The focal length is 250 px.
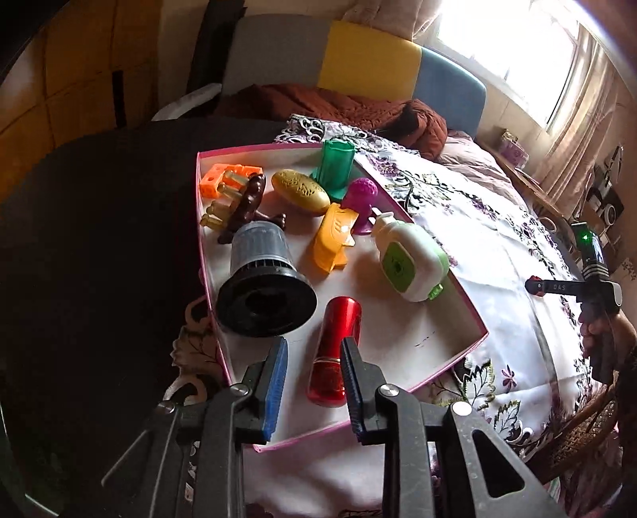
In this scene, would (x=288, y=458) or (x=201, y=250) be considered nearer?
(x=288, y=458)

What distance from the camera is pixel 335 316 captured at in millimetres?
154

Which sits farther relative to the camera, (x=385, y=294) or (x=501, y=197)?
(x=501, y=197)

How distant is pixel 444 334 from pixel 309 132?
1.215ft

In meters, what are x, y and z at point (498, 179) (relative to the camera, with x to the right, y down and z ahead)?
(0.610, -0.325, 0.583)

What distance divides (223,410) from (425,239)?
172mm

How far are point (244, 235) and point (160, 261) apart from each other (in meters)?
0.088

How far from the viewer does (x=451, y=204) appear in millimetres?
344

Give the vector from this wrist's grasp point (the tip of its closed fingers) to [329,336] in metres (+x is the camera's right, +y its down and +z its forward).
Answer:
(0.010, 0.000, 0.014)

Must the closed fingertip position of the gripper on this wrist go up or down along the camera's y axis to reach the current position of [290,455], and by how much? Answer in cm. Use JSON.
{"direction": "down", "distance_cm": 7.0}

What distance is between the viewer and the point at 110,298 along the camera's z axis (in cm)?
15.0

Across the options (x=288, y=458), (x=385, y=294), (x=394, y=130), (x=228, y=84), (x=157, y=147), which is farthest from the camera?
(x=228, y=84)

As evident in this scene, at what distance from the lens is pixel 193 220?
215mm

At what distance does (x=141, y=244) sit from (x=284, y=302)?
15.8 centimetres

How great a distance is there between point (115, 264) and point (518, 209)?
0.852 metres

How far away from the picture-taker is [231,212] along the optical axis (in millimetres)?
165

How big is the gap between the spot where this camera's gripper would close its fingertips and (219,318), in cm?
5.7

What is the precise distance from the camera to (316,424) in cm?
13.0

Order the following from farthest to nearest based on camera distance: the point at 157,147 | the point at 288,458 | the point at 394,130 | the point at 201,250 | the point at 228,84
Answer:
the point at 228,84
the point at 394,130
the point at 157,147
the point at 201,250
the point at 288,458

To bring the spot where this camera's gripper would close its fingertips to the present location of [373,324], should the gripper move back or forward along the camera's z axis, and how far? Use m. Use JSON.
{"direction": "forward", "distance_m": 0.050}

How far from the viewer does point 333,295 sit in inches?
7.47

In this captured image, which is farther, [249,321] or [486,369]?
[486,369]

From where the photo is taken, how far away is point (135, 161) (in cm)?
27.0

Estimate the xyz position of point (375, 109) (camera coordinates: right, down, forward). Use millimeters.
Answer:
(202, -546, 638)

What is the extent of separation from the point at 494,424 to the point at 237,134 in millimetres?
515

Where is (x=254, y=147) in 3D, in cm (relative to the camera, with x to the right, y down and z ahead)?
(-7.2, -16.2, 26.5)

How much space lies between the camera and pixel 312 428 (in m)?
0.129
